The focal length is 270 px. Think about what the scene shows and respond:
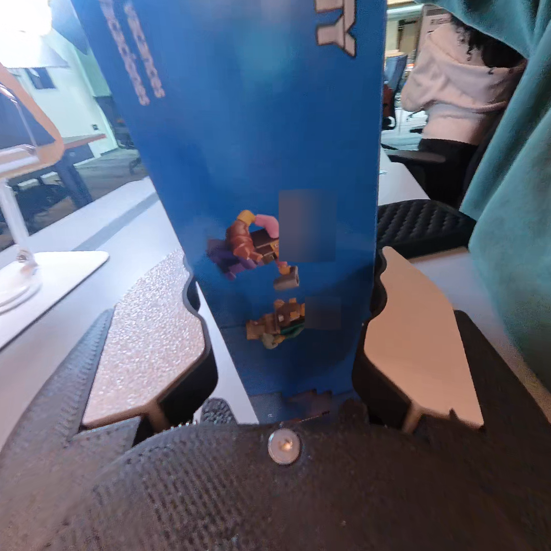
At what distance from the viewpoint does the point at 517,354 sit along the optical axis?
0.21 m

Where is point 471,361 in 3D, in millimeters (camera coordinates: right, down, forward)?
(52, 22, 69)

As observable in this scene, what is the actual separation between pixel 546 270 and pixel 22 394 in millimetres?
455

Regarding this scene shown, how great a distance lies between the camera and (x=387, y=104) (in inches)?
105.68

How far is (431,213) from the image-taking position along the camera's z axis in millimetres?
371

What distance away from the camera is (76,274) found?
0.40 metres

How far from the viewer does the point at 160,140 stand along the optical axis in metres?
0.08

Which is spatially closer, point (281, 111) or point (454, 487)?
point (454, 487)

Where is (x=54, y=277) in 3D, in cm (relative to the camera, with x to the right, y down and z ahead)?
(-31.6, 0.1, 39.8)

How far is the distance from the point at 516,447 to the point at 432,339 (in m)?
0.03

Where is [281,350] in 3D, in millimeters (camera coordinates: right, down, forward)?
(4, 36, 134)

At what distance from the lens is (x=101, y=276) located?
0.39 m

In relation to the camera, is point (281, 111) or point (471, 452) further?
point (281, 111)

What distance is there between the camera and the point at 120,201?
656 mm

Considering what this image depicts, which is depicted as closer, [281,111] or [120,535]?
[120,535]

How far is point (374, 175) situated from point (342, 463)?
0.263 ft

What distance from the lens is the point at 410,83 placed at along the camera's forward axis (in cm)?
101.9

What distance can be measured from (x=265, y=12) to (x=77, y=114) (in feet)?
22.11

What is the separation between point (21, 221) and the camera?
38.8 cm

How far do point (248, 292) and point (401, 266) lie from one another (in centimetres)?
6.3

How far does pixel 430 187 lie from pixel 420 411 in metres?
1.12
